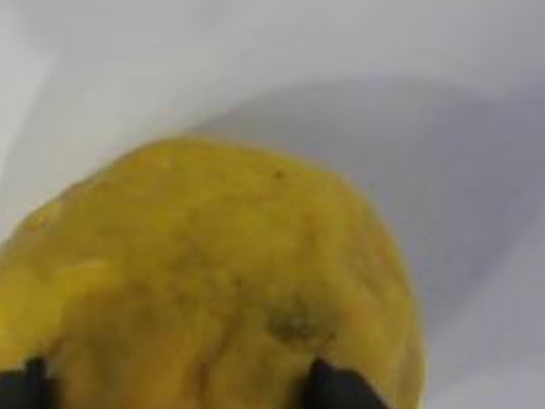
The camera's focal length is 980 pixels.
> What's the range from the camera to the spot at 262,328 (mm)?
Looking through the camera, the spot at 262,328 is about 122 mm away.
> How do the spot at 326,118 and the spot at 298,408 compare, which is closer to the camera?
Comparing the spot at 326,118 and the spot at 298,408, the smaller distance from the camera belongs to the spot at 298,408.
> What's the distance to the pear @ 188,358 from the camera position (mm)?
The pear @ 188,358 sits 114 mm from the camera.
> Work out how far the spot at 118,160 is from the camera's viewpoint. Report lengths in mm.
From the lens, the spot at 118,160 is about 162 mm away.
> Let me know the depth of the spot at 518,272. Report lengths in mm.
The depth of the spot at 518,272 is 202 mm.
